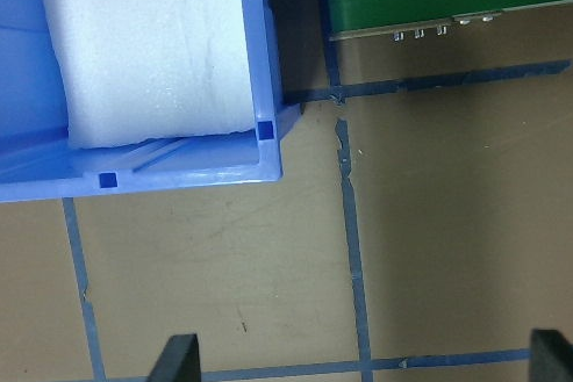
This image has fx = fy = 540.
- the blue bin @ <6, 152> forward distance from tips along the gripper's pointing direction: 201 millimetres
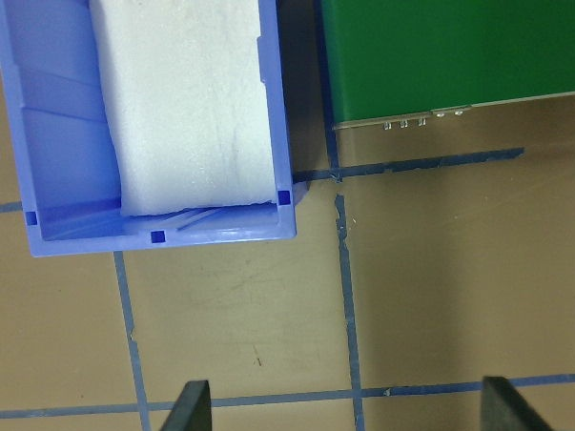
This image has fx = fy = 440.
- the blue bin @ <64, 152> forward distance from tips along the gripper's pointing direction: 211 millimetres
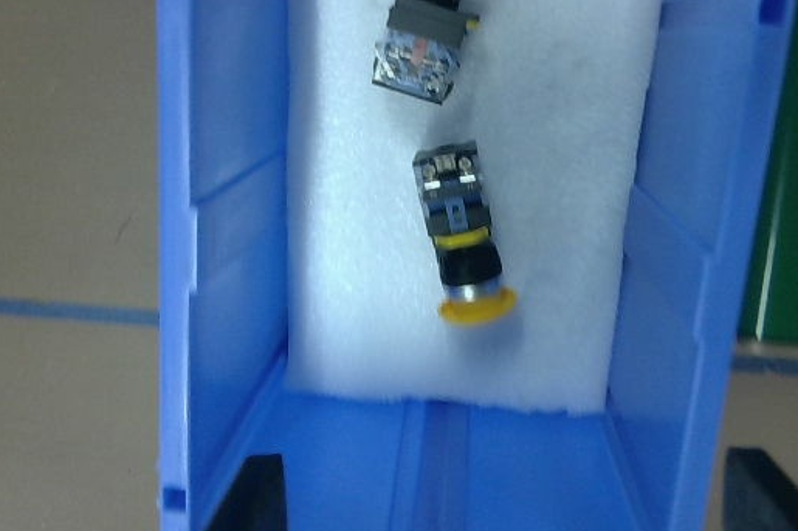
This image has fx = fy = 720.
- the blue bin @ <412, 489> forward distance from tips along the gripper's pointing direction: 139 millimetres
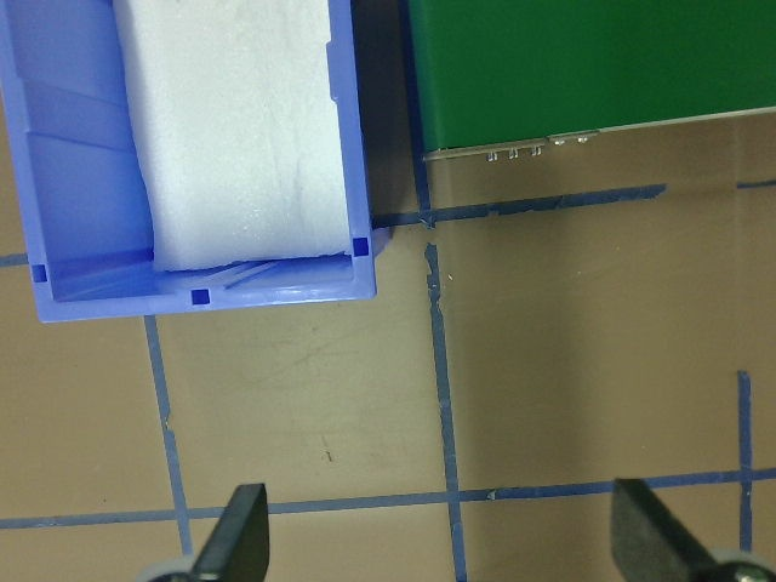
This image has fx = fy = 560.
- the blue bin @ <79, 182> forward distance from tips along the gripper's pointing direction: 210 millimetres
